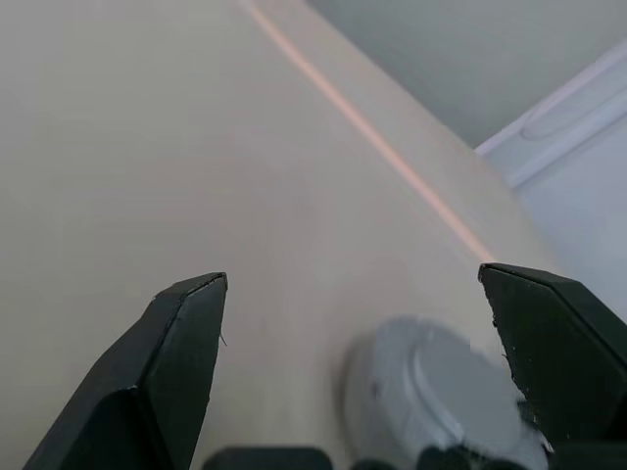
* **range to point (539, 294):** 8 centimetres
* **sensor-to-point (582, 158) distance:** 94 centimetres
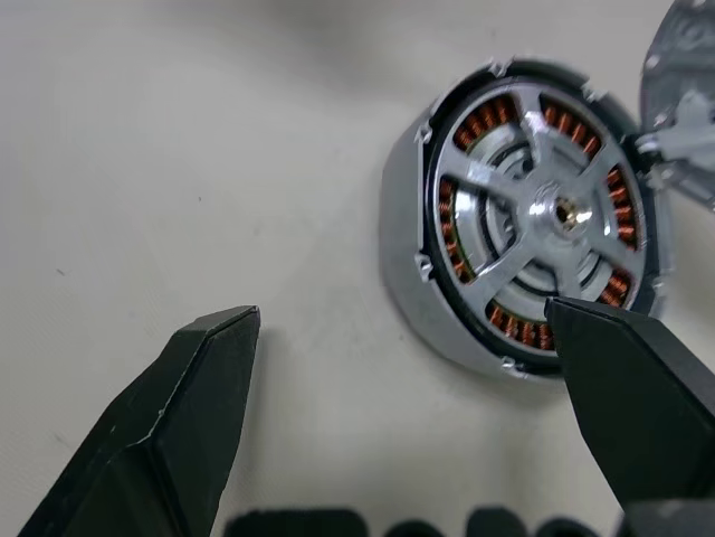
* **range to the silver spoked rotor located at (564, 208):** 13 centimetres
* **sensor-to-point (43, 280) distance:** 10 centimetres
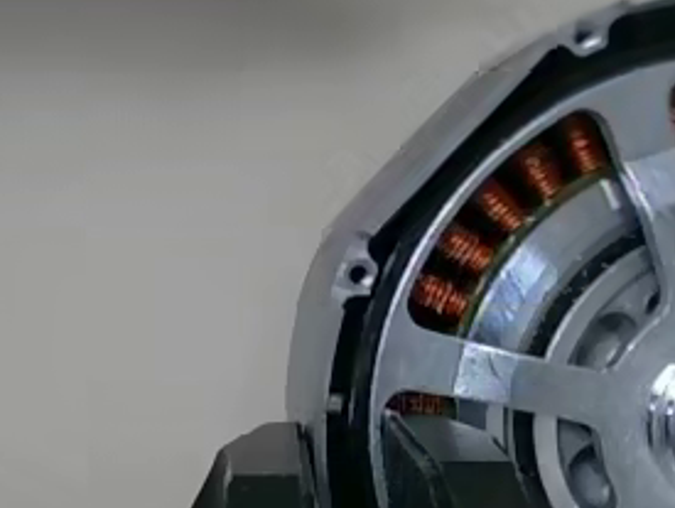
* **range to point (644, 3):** 10 centimetres
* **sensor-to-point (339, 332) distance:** 10 centimetres
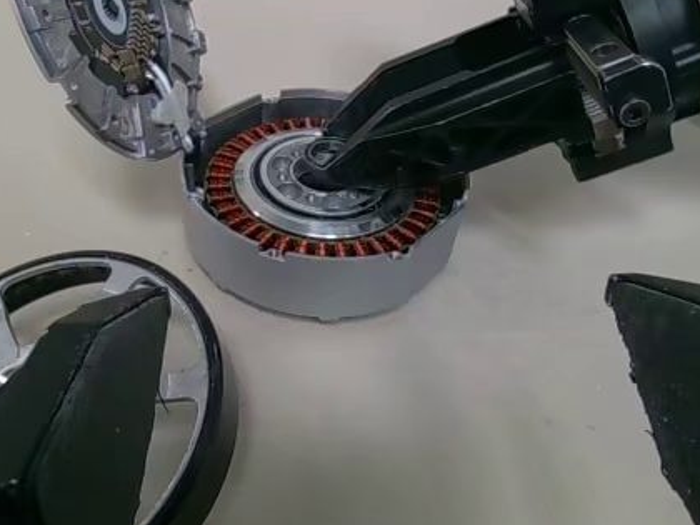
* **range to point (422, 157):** 18 centimetres
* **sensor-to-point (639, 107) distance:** 15 centimetres
